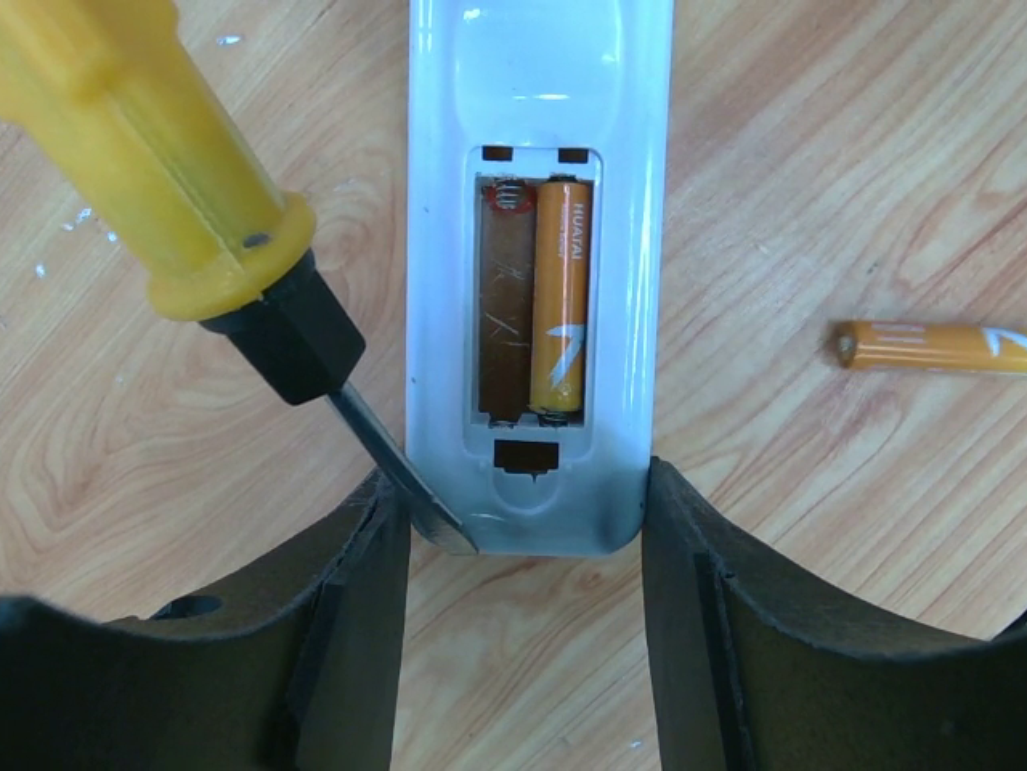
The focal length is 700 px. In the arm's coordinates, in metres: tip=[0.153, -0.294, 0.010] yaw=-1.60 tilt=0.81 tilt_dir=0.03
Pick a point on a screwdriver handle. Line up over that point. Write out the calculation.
Screwdriver handle: pixel (73, 68)
Spot straight below the gripper: (530, 473)
Gap right in the image ≈ -0.032 m
Gap up in the image ≈ 0.050 m
Image right, in the arm's axes = (cos(yaw), sin(yaw)) = (cos(-1.60), sin(-1.60)) = (-0.029, -1.000)
Image up, in the arm's axes = (-sin(yaw), cos(yaw)) = (1.000, -0.029)
Move = gap right · image right + gap up · image up = -0.032 · (-0.029, -1.000) + 0.050 · (1.000, -0.029) = (0.051, 0.031) m
Goal = tip + move = (0.153, -0.294) + (0.051, 0.031) = (0.204, -0.263) m
Length of the move = √(0.051² + 0.031²) = 0.060 m
Lined up to begin with (within 0.02 m)? 0.060 ≥ 0.02, so no
